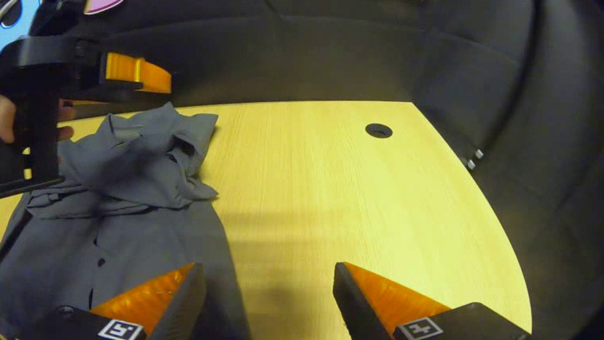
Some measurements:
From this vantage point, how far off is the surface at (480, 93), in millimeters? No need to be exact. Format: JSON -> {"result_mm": 505}
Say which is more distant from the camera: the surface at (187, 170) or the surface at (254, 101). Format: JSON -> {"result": "surface at (254, 101)"}
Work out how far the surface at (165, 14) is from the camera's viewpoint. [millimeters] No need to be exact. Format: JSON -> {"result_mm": 333}
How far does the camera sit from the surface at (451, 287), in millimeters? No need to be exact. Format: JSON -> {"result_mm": 243}
